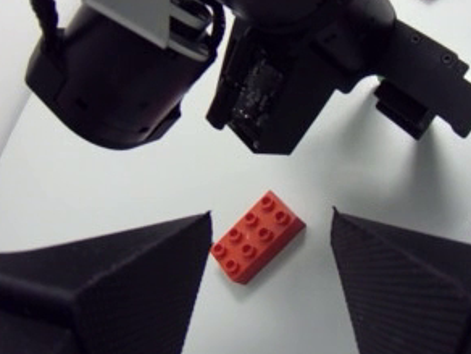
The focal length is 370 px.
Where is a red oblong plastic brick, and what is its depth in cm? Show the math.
Pixel: (257, 238)
Edges: (238, 221), (274, 258)
Size in pixels = sqrt((274 - 238)^2 + (258 - 221)^2) = 52 px
True size: about 3.6 cm
Depth = focal length * true size / size in pixels = 370 * 3.6 / 52 = 25.6 cm
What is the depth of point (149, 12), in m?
0.104
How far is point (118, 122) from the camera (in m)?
0.131
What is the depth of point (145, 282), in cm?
6.5
